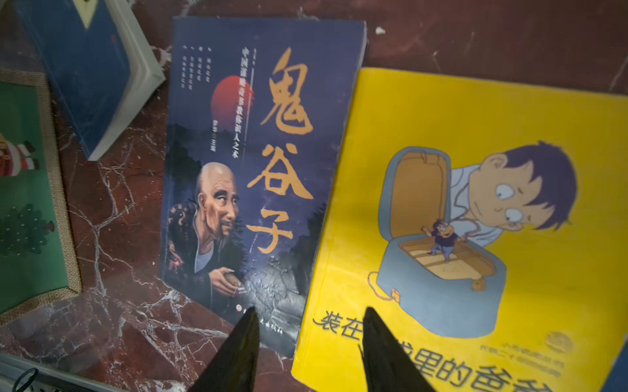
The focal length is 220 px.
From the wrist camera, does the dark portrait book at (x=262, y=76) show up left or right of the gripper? left
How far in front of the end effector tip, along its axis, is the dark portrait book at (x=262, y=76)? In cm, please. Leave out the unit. 10.1
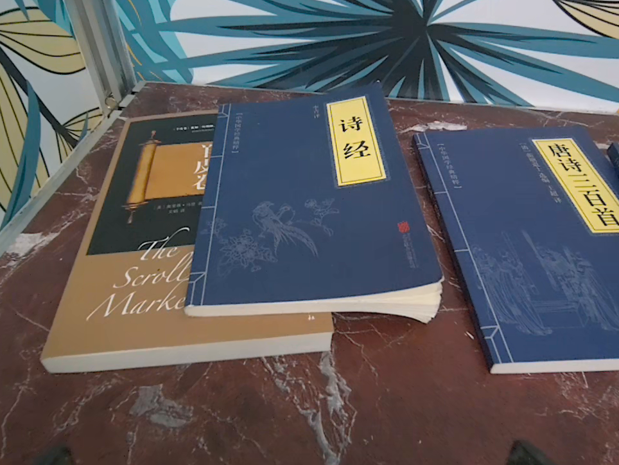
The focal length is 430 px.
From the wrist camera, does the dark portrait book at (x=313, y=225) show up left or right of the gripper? right
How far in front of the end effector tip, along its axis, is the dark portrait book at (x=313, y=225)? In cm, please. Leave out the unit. 15.9
